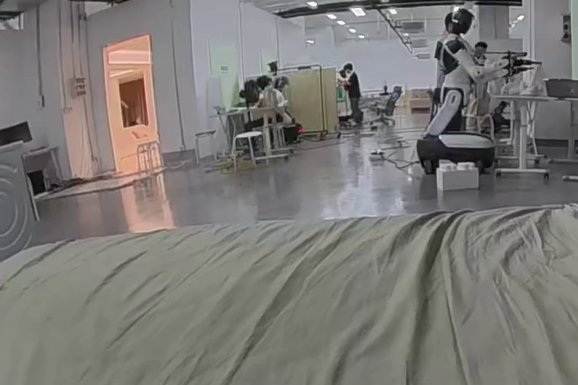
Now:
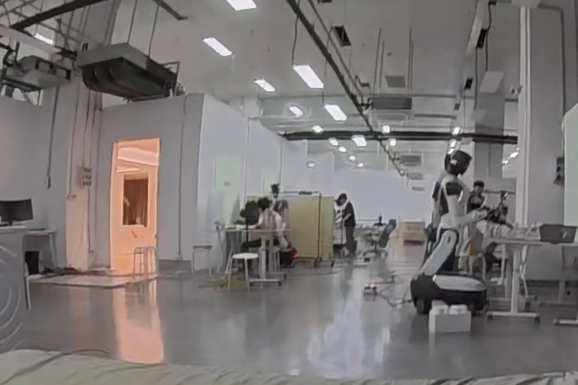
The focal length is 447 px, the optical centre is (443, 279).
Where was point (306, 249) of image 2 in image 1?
[311, 123]
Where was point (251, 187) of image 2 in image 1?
[249, 68]
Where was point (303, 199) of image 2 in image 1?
[303, 74]
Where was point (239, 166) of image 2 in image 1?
[235, 50]
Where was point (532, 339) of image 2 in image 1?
[541, 194]
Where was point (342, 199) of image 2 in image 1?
[346, 70]
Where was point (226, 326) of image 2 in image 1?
[237, 205]
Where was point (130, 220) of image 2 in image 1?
[130, 122]
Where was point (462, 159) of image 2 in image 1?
[464, 17]
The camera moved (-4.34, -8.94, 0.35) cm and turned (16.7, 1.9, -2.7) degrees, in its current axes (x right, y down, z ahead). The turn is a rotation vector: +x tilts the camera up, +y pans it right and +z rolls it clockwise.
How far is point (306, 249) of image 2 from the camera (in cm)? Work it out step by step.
In image 1: (311, 123)
Lens distortion: too large to triangulate
Depth by eye ≈ 689.3 cm
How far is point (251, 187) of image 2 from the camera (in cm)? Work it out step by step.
In image 1: (249, 68)
Lens distortion: too large to triangulate
Depth by eye ≈ 719.8 cm
